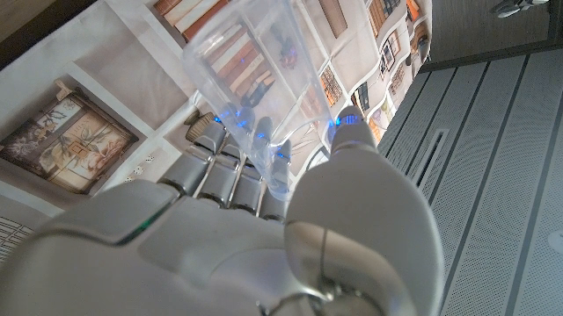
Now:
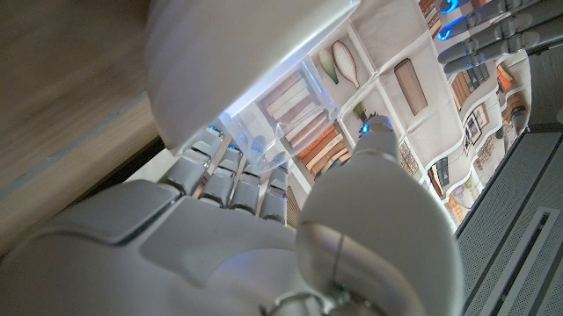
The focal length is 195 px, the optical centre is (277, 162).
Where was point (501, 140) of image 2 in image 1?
[410, 67]
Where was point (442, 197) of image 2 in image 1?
[364, 120]
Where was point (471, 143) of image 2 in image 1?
[386, 69]
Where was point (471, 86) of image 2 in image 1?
[385, 12]
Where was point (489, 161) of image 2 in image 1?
[400, 86]
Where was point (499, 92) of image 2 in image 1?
[407, 19]
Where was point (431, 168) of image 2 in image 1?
[354, 93]
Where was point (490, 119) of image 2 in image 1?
[401, 47]
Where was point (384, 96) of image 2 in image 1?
[306, 16]
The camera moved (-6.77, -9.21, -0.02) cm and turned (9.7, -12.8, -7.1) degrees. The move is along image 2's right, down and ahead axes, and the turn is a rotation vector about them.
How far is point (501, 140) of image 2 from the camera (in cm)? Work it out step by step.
Same point in image 1: (410, 67)
Lens distortion: small, but non-square pixels can throw off triangulation
Estimated depth ≈ 80.7 cm
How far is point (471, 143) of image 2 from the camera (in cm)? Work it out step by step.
Same point in image 1: (386, 69)
Lens distortion: small, but non-square pixels can throw off triangulation
Estimated depth ≈ 74.0 cm
